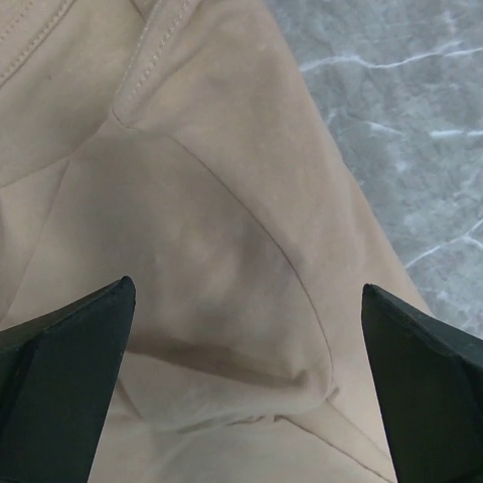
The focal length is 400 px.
Query: So is the tan t-shirt at (x=214, y=231) left of the fingers, or right of them? Format: JSON
Result: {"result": "left"}
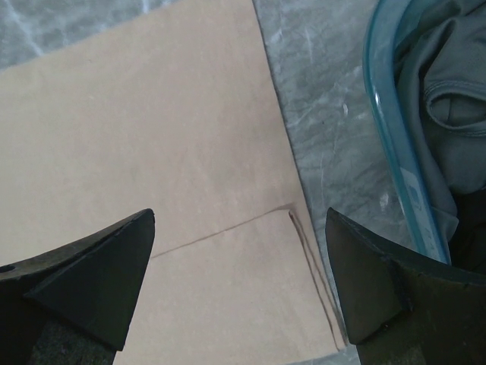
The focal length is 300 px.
Query: So is the teal basket at (x=401, y=144) left of the fingers, or right of them? Format: JSON
Result: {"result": "right"}
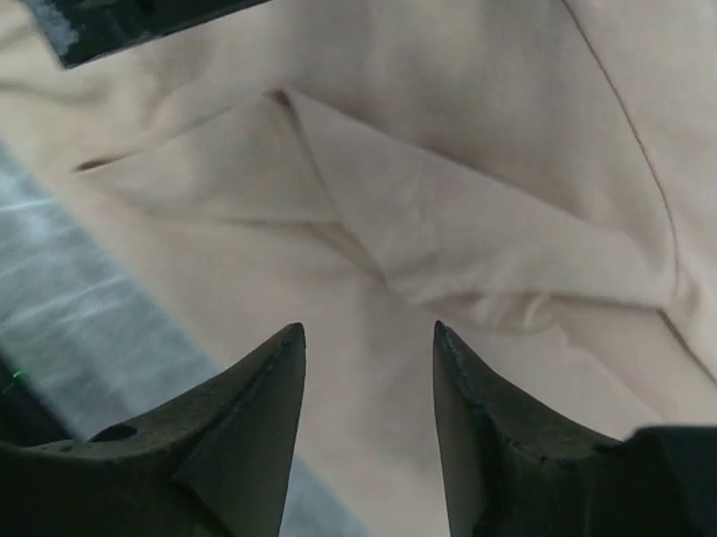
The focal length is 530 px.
Query: So is the tan t-shirt at (x=483, y=221) left of the fingers, or right of them? Format: JSON
Result: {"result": "right"}
